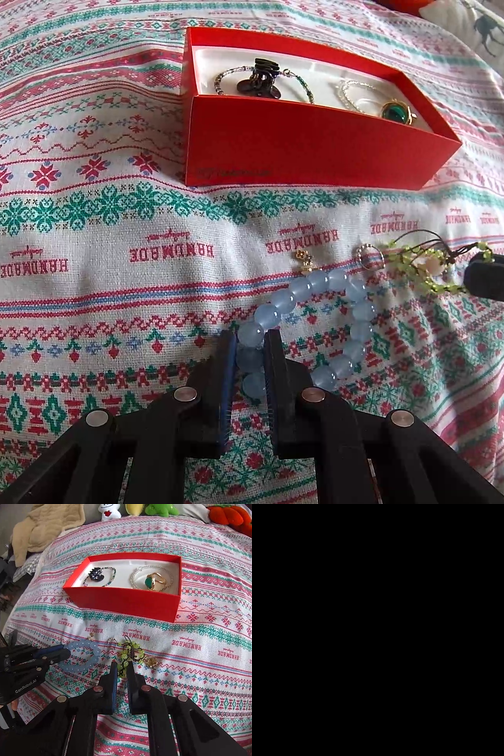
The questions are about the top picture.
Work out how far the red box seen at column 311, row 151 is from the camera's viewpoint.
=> Approximately 14.3 centimetres.
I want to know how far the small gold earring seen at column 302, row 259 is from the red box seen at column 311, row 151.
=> Somewhere around 5.8 centimetres.
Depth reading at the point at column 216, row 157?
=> Maybe 13.5 centimetres.
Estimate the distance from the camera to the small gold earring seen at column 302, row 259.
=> The camera is 14.8 centimetres from the small gold earring seen at column 302, row 259.
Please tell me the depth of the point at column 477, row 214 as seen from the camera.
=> The camera is 20.1 centimetres from the point at column 477, row 214.
